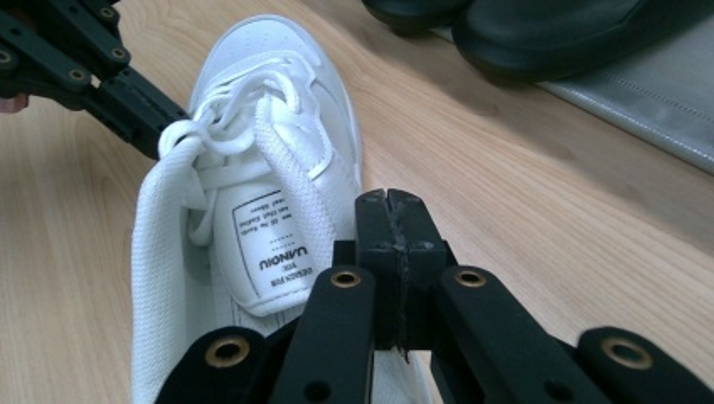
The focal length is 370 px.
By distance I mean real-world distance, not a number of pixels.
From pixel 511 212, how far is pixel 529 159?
3.7 cm

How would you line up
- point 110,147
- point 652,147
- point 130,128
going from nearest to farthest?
point 130,128, point 652,147, point 110,147

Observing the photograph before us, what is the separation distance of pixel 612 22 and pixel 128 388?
312 mm

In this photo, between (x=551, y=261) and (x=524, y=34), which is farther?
(x=524, y=34)

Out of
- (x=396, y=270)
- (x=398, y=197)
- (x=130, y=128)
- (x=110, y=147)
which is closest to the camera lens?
(x=396, y=270)

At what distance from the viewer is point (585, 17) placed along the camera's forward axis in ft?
0.652

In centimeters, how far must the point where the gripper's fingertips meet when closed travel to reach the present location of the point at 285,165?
4.3

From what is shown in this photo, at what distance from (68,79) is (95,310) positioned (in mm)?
129

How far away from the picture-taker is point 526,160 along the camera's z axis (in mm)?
202

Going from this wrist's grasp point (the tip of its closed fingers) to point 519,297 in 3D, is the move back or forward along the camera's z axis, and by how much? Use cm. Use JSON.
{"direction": "forward", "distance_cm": 5.3}

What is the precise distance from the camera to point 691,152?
18.0 centimetres

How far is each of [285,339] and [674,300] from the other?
0.172 m

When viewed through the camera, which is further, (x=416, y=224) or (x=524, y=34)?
(x=524, y=34)

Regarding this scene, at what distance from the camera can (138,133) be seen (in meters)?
0.167

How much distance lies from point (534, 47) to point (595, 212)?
93 mm

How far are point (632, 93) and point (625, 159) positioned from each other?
0.143 ft

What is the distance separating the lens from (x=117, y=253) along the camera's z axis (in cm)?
22.4

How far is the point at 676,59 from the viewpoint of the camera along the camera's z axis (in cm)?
21.3

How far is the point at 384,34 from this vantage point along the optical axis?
28.6 centimetres

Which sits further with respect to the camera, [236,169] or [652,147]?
[652,147]

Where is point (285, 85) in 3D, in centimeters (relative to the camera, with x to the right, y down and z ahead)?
(-3.2, -5.3, 16.6)

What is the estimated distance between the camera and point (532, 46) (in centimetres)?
19.7

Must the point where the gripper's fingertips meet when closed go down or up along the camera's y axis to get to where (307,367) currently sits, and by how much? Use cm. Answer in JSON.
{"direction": "down", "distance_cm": 1.7}

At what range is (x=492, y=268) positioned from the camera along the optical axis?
0.572 feet

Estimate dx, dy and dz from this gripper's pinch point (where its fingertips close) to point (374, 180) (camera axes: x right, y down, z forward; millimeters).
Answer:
(2, -19, 103)

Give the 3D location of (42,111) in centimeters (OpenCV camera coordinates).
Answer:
(-28.0, -8.0, 32.4)

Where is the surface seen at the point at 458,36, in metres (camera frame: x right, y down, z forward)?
(0.062, -0.099, 0.219)
